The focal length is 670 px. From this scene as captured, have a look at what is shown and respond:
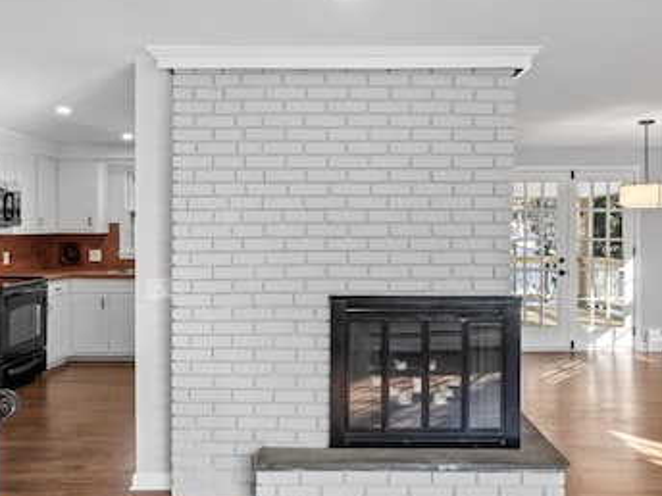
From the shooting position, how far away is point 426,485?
322cm

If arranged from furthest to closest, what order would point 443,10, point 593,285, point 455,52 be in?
point 593,285
point 455,52
point 443,10

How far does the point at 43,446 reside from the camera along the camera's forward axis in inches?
169

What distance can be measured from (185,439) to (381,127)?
1889 mm

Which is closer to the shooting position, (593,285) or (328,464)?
(328,464)

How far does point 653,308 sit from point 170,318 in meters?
6.02

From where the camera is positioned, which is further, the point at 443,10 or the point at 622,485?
the point at 622,485

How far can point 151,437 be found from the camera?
356 cm

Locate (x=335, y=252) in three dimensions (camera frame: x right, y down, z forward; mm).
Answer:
(25, 24, 3448)

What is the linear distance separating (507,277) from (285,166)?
4.17 ft

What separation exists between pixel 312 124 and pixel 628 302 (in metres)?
5.54

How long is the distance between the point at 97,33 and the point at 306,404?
2.08 meters

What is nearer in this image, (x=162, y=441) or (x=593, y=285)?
(x=162, y=441)

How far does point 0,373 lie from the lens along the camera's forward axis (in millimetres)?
5566

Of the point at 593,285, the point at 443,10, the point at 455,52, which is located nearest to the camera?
the point at 443,10

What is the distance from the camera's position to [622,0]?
2723mm

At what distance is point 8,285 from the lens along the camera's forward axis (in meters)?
5.62

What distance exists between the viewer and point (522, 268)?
7.66m

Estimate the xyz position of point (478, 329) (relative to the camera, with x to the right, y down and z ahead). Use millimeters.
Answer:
(755, 419, 3446)

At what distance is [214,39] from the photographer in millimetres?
3184

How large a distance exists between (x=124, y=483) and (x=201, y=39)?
7.84ft

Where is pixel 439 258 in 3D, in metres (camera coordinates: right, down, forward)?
(0.56, 0.05, 3.45)

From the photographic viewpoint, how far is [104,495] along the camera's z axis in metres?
3.50
